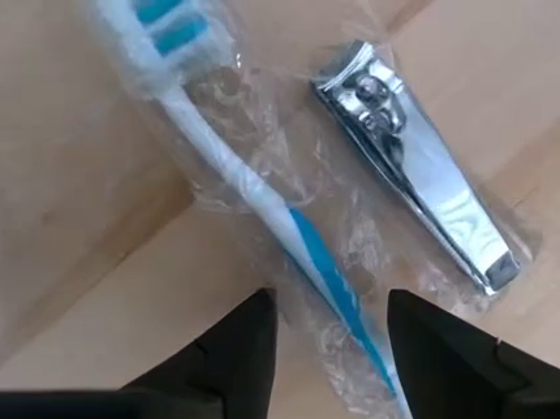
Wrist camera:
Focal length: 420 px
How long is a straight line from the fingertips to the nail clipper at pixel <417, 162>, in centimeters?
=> 4.3
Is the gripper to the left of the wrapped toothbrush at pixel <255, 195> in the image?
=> nope
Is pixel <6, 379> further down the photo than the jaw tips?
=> yep
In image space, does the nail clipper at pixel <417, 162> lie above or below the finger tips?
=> above
